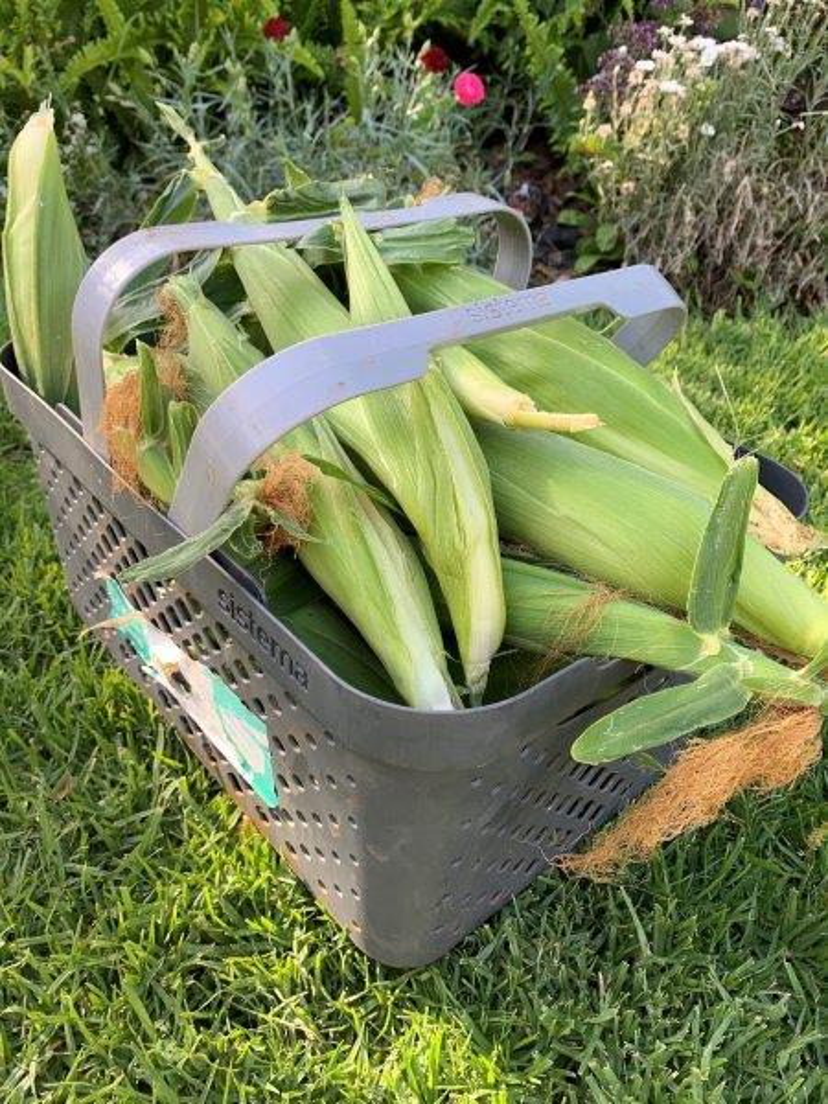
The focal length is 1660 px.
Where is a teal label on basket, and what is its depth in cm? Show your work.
Position in the image: (199, 696)
Edges: (107, 578), (278, 801)
Size in the image = sqrt((278 - 107)^2 + (801 - 578)^2) = 281 px
Actual size: about 15.5 cm
Distance from the camera = focal length * actual size / size in the image = 1660 * 15.5 / 281 = 91.6 cm
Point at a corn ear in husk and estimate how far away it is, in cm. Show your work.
Position in the image: (333, 521)
Edges: (175, 278), (451, 705)
Size in the image = sqrt((451 - 175)^2 + (705 - 278)^2) = 508 px
Actual size: about 24.2 cm
Distance from the camera = focal length * actual size / size in the image = 1660 * 24.2 / 508 = 79.1 cm
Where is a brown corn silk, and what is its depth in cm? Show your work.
Position in the image: (124, 425)
Edges: (124, 376), (133, 490)
Size in the image = sqrt((133 - 124)^2 + (490 - 376)^2) = 114 px
Actual size: about 5.8 cm
Distance from the camera = focal length * actual size / size in the image = 1660 * 5.8 / 114 = 84.5 cm
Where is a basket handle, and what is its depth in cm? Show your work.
Position in the image: (391, 365)
Edges: (188, 449), (659, 273)
Size in the image = sqrt((659 - 188)^2 + (449 - 273)^2) = 503 px
Actual size: about 22.2 cm
Distance from the camera = focal length * actual size / size in the image = 1660 * 22.2 / 503 = 73.3 cm
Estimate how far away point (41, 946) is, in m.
0.914
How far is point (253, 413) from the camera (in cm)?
71.4
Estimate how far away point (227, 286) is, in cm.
95.6
